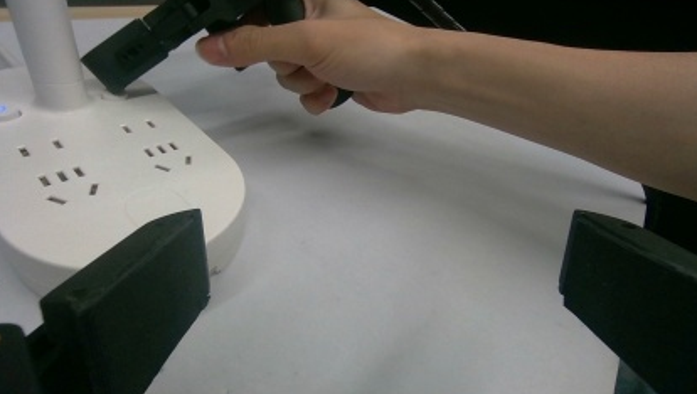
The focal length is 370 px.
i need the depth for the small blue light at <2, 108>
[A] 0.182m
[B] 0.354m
[A]

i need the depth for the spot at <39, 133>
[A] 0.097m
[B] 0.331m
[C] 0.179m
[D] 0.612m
[C]

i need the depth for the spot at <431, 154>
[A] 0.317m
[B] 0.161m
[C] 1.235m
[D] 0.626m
[A]

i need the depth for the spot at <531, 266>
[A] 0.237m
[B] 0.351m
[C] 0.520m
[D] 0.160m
[A]

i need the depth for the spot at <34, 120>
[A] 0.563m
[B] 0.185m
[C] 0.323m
[B]

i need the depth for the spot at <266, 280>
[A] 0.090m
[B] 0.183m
[B]

